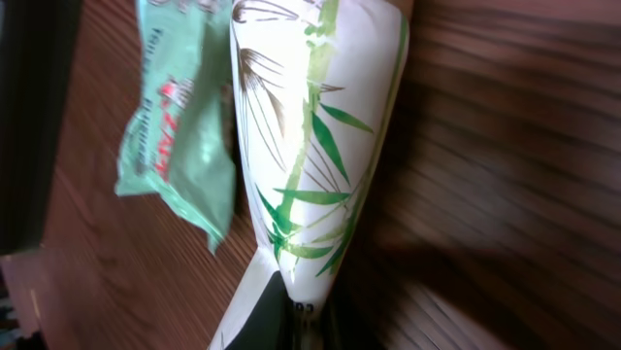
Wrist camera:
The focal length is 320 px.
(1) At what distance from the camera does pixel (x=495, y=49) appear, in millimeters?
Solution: 89 mm
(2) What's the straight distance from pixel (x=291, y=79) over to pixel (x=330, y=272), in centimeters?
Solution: 4.9 cm
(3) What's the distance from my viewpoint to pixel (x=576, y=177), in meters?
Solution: 0.080 m
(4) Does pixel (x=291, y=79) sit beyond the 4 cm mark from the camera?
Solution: Yes
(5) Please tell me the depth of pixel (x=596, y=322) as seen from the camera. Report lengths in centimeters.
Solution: 7.8 cm
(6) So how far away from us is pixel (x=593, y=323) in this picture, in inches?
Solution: 3.1 in
